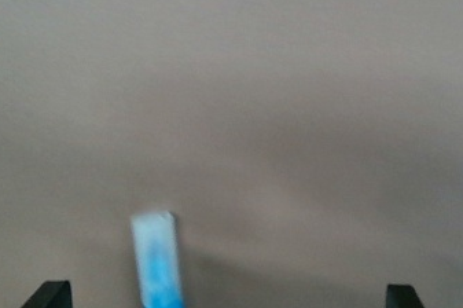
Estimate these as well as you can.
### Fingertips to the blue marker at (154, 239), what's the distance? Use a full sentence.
The straight-line distance between the gripper tips and the blue marker at (154, 239) is 5.8 cm.

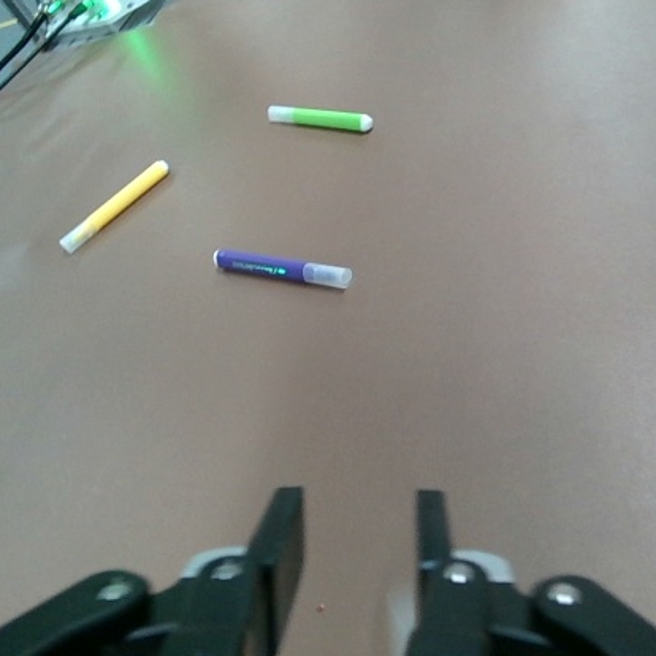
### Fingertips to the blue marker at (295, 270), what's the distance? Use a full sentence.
The straight-line distance between the gripper tips and the blue marker at (295, 270) is 33.0 cm.

